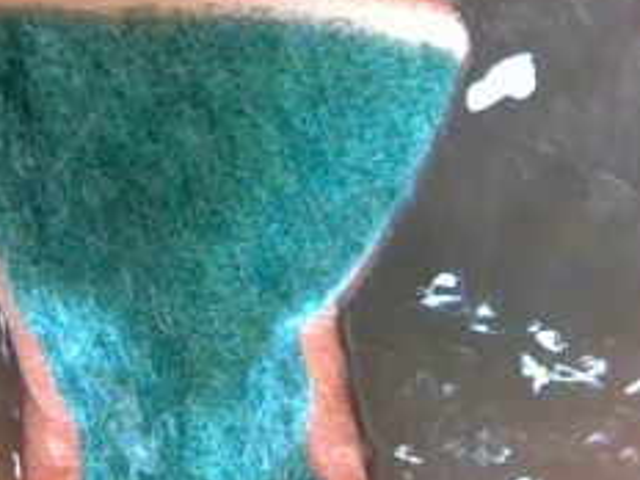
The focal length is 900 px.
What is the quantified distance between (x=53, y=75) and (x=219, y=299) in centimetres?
3.0

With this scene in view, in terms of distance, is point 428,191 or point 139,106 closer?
point 139,106

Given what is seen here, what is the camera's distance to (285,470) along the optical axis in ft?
0.376

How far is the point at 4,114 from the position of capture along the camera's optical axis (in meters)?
0.090

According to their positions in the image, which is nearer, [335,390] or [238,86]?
[238,86]

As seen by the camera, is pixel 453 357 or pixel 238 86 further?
pixel 453 357

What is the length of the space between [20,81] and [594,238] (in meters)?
0.076

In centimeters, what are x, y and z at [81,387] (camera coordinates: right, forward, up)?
(-2.9, 10.6, -1.8)

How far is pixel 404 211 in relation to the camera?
0.385 ft

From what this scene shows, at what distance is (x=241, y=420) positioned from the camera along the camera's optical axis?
0.109 meters

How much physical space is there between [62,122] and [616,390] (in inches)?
3.42

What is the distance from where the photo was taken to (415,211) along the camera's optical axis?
0.386 feet

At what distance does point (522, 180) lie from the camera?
0.118 metres

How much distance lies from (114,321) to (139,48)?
0.031 metres

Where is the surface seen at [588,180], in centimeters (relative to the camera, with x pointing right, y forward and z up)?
(3.4, 11.9, 0.7)

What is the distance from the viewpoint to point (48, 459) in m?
0.113

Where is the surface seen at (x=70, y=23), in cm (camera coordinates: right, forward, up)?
(-2.4, 8.7, 2.1)

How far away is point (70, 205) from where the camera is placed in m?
0.095

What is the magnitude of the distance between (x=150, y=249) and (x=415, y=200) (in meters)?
0.037

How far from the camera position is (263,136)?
9.4cm
